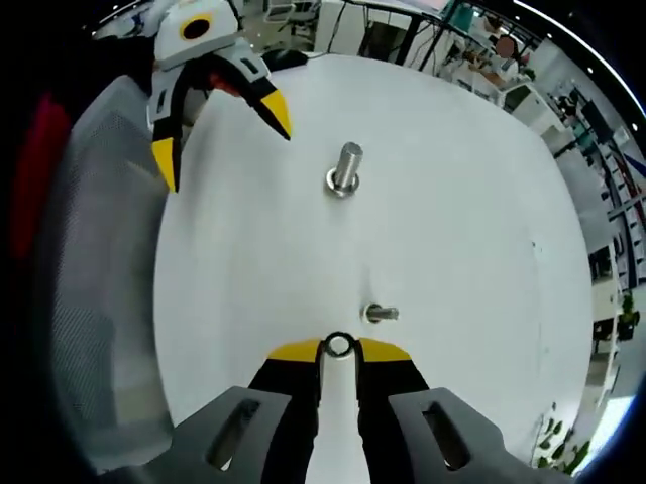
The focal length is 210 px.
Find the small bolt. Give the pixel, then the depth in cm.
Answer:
[381,315], 16.4 cm

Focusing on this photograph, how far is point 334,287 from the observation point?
205 millimetres

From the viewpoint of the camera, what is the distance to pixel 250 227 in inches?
8.31

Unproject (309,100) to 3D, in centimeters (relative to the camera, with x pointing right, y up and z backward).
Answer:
(-3.2, 23.2, -28.1)

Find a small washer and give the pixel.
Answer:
[327, 346]

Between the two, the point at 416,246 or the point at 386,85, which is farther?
the point at 386,85

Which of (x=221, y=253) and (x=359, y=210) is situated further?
(x=359, y=210)

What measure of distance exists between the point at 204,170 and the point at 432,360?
35.1cm

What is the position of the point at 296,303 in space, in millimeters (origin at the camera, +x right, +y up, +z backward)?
(-32, -53, -196)

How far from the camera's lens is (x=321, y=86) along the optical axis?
0.298 m

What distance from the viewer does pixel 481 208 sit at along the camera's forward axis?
0.265m

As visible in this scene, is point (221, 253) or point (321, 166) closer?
point (221, 253)

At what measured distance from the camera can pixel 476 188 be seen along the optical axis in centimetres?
27.6

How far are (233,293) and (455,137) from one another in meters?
0.424

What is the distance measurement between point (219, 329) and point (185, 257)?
85mm

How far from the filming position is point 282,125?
170 millimetres

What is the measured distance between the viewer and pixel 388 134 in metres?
0.277

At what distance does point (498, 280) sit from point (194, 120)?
0.528 metres

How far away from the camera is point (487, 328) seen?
212 millimetres
